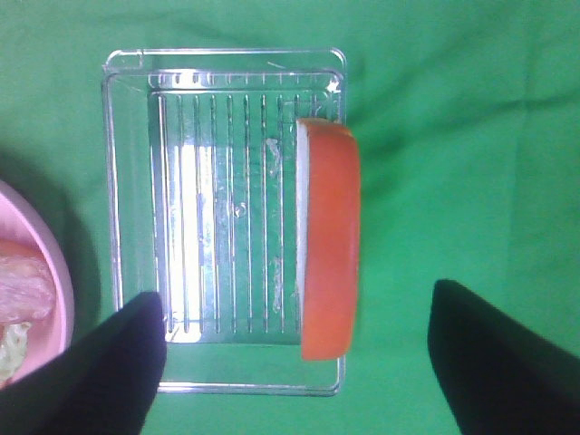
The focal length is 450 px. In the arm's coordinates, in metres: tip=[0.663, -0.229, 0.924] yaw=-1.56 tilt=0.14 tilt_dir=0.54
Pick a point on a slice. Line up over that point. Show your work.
Slice: pixel (327, 162)
Going straight down, the gripper lands at: (297, 254)
Error right in the image: about 0.010 m
Error up in the image: about 0.034 m
Image right, in the arm's axes = (cos(yaw), sin(yaw)) = (cos(-1.56), sin(-1.56)) = (0.011, -1.000)
Image up, in the arm's axes = (-sin(yaw), cos(yaw)) = (1.000, 0.011)
Move = error right * image right + error up * image up = 0.010 * (0.011, -1.000) + 0.034 * (1.000, 0.011) = (0.034, -0.010) m
New position = tip + move = (0.663, -0.229) + (0.034, -0.010) = (0.697, -0.239) m
Length of the move = sqrt(0.034^2 + (-0.010)^2) = 0.035 m
Lined up to begin with (within 0.02 m)? 0.035 >= 0.02, so no
